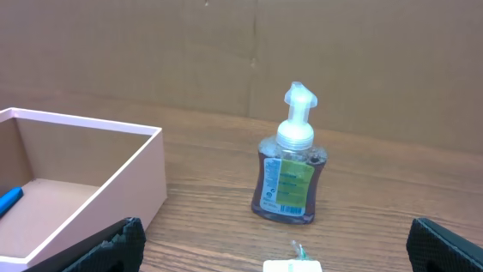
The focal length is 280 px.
- what's the forward distance to the purple pump soap bottle at 290,181 from the fingertips along the gripper's axis
In centimetres, please. Leave out the unit.
= 20
- Lateral offset direction of the purple pump soap bottle at 290,181 relative to the TCP: left or right?
= right
